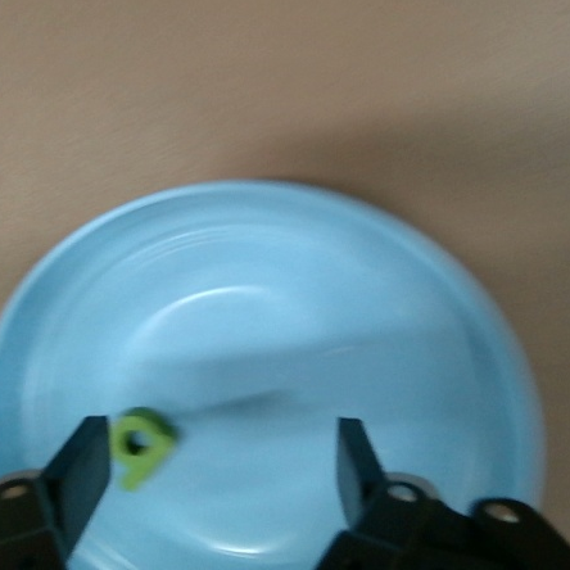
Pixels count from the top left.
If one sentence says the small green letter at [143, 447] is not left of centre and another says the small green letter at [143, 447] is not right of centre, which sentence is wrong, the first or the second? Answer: The first.
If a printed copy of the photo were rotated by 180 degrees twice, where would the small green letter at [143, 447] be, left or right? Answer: Left.
